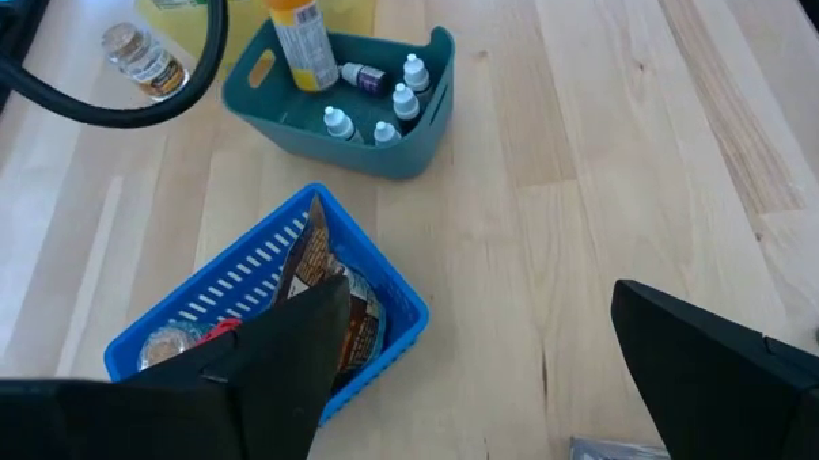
If the two objects were slid sideways until they lined up along the camera's line of sight, which would be blocked from view, the small jar at (140,54) or the brown packet at (315,265)?
1: the brown packet
2: the small jar
2
In image pixel coordinates, with x growing rightward, does the small jar at (140,54) have a smaller x value than the brown packet at (315,265)?
1: no
2: yes
2
If the small jar at (140,54) switched sides relative to the gripper, would it end up on the camera's left?
1: yes
2: no
2
In a y-up frame laid over the photo, is the y component of the offset vector from the small jar at (140,54) toward the brown packet at (315,265) negative or positive?
1: positive
2: negative
2
